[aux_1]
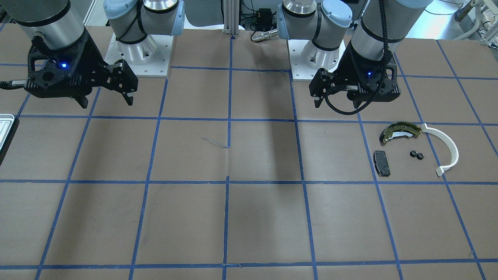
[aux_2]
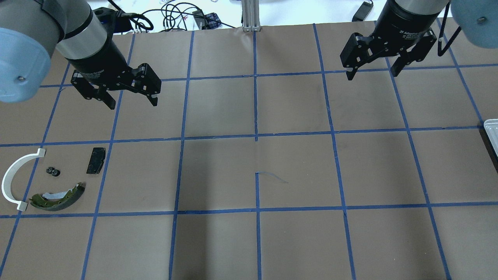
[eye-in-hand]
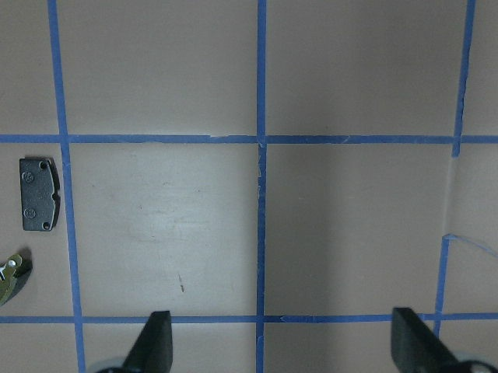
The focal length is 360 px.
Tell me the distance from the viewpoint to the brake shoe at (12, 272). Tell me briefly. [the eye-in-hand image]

442 mm or so.

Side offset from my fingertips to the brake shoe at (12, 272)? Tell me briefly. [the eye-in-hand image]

Estimate: 309 mm left.

